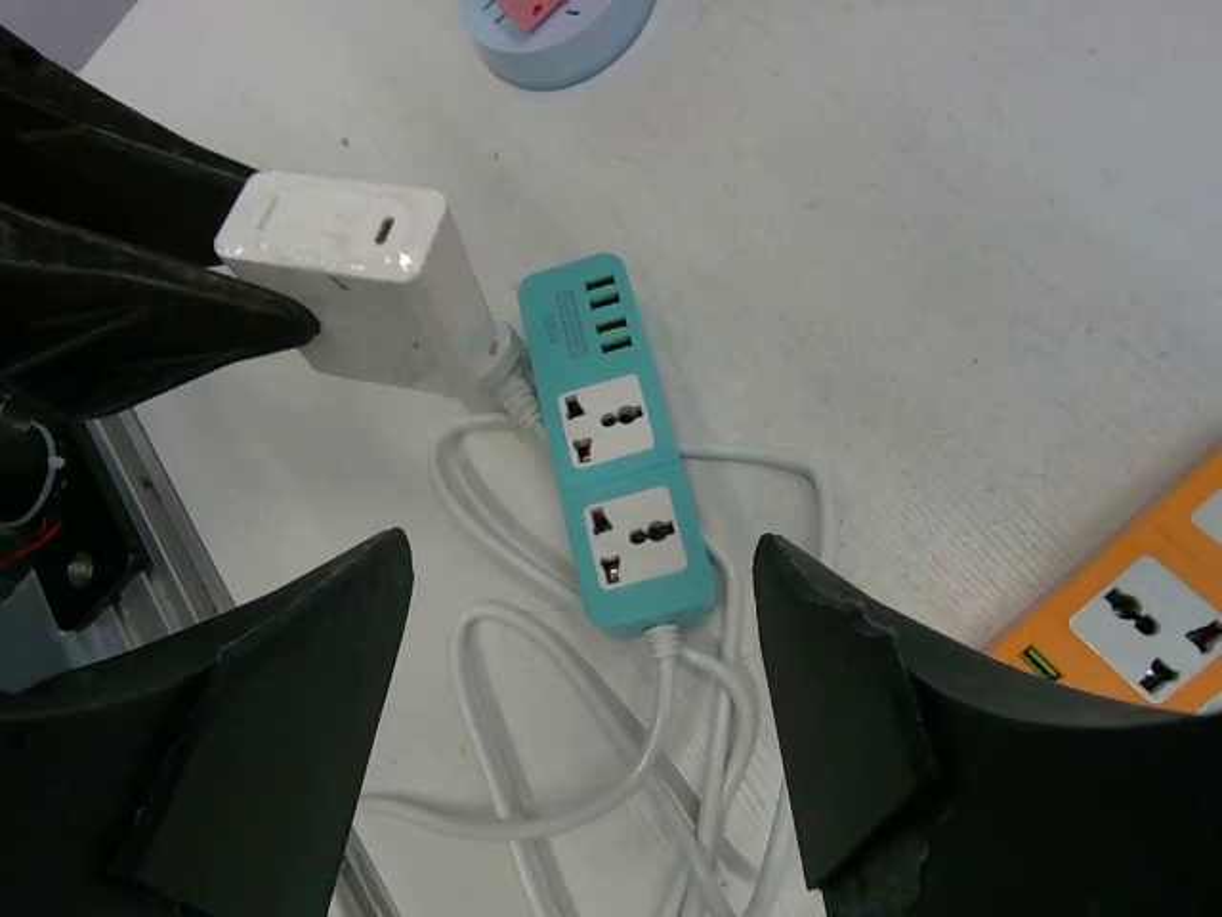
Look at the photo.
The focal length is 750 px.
Planning a pinch grasp: is the teal power strip narrower than the 10cm finger gap? Yes or no?
Yes
Planning a pinch grasp: is the adapter at pixel (363, 253) narrower than the 5cm finger gap? Yes or no?
No
What's nearer the camera in this picture, the teal power strip or the adapter at pixel (363, 253)?
adapter
